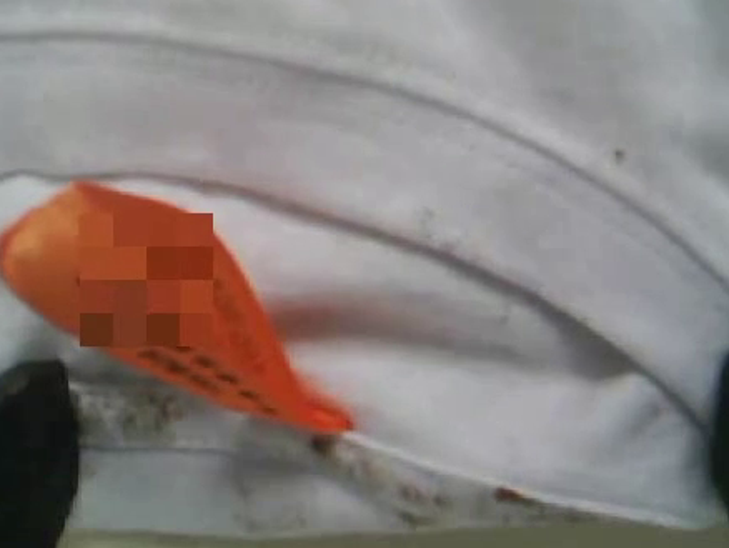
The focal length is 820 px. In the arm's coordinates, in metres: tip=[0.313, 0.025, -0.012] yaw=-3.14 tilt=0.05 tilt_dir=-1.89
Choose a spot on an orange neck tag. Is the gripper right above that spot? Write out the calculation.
Orange neck tag: at (157, 302)
Going straight down, the gripper lands at: (397, 416)
Offset right in the image: about -0.030 m
Offset up in the image: about 0.023 m
Image right, in the arm's axes = (cos(yaw), sin(yaw)) = (cos(-3.14), sin(-3.14)) = (-1.000, -0.002)
Image up, in the arm's axes = (-sin(yaw), cos(yaw)) = (0.002, -1.000)
Move = offset right * image right + offset up * image up = -0.030 * (-1.000, -0.002) + 0.023 * (0.002, -1.000) = (0.030, -0.023) m
New position = tip + move = (0.313, 0.025) + (0.030, -0.023) = (0.343, 0.002) m
Length of the move = sqrt(0.030^2 + (-0.023)^2) = 0.038 m
Lined up (within 0.02 m)? 0.038 >= 0.02, so no
